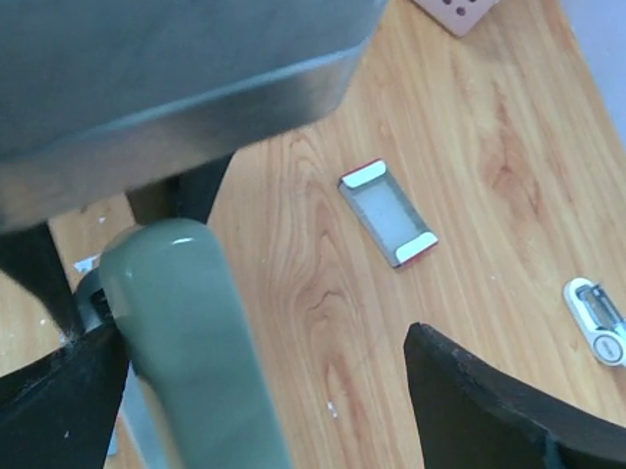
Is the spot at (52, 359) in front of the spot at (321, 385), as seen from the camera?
yes
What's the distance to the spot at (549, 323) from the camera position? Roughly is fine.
approximately 409 millimetres
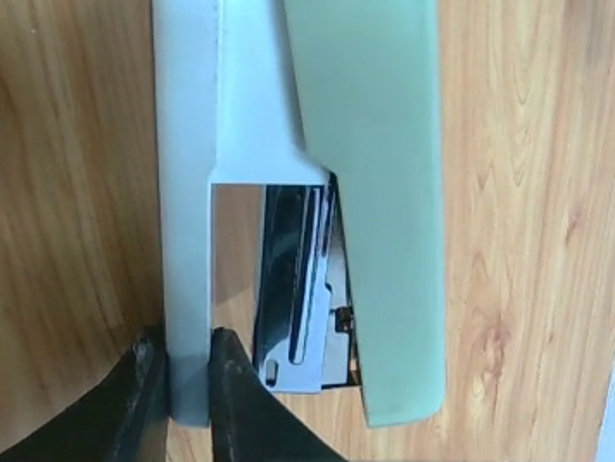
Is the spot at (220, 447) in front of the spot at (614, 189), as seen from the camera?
yes
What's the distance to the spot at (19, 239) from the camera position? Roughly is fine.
approximately 120 millimetres
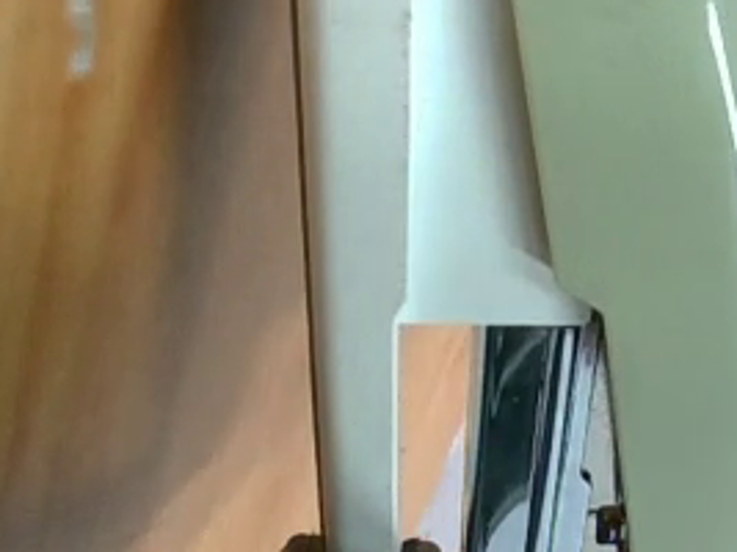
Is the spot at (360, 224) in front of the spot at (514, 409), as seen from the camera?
yes
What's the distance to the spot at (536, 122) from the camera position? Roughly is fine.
approximately 95 millimetres
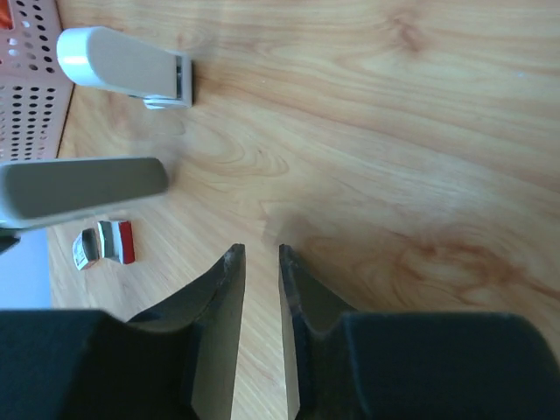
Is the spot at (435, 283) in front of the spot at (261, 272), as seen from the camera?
yes
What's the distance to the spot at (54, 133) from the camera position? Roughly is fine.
approximately 467 millimetres
